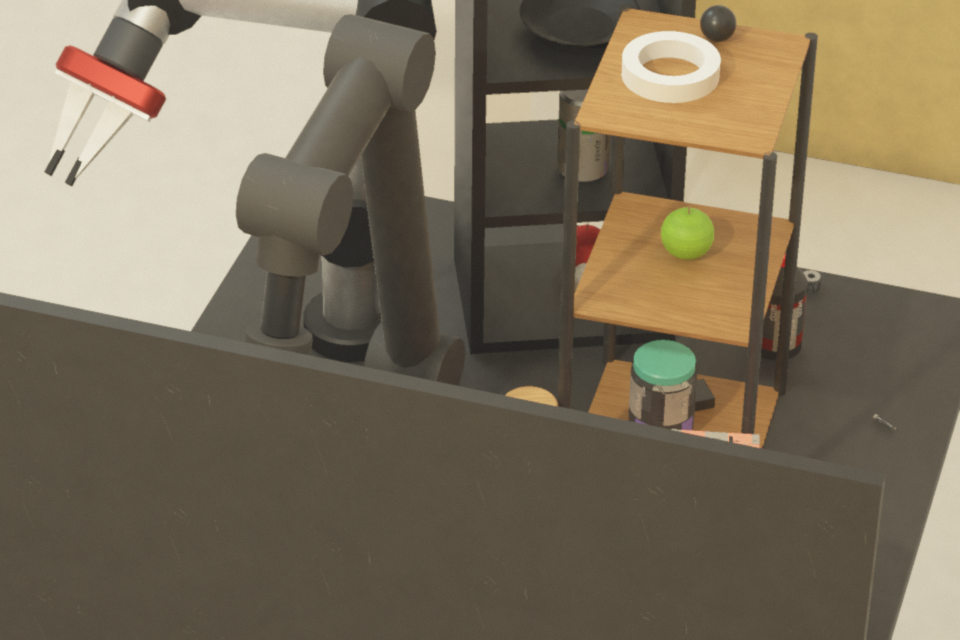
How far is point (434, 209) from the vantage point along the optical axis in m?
4.216

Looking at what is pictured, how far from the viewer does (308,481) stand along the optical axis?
3248mm

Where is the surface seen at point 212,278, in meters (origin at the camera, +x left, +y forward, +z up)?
(0.480, 5.496, 0.074)

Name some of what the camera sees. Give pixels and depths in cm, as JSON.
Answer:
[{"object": "ball", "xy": [718, 23], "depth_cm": 353.7}, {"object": "plate", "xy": [573, 20], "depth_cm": 381.5}]

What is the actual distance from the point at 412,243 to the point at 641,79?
33.3cm

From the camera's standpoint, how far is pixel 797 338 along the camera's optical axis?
3951mm

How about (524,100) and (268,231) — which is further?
(524,100)

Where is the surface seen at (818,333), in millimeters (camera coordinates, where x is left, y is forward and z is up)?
(-443, 4005, -18)

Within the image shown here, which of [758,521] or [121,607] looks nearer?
[758,521]

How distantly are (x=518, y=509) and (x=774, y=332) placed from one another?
33.25 inches

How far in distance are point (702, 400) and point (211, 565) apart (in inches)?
30.46

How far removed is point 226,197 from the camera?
5693 mm

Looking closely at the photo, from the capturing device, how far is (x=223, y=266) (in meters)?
5.525

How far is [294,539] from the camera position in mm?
3306

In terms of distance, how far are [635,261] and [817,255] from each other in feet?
6.375

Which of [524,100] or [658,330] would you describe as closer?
[658,330]

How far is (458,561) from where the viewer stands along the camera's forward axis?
10.665 feet

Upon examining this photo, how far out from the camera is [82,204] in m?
5.671
